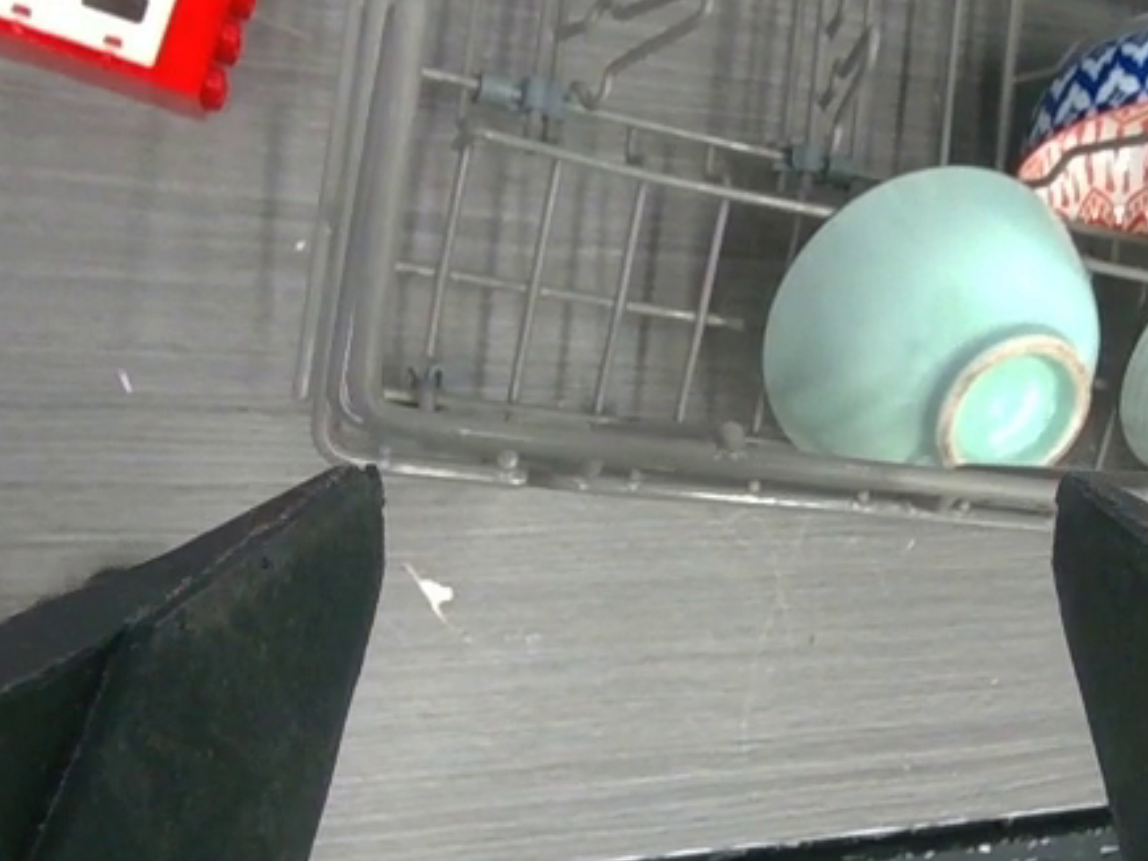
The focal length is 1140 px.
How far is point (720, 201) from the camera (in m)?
0.442
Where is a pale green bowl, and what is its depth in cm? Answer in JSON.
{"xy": [933, 325], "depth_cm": 34.3}
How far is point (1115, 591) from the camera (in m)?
0.124
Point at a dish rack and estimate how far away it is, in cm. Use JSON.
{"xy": [683, 32], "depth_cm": 43.2}
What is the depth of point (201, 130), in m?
0.372
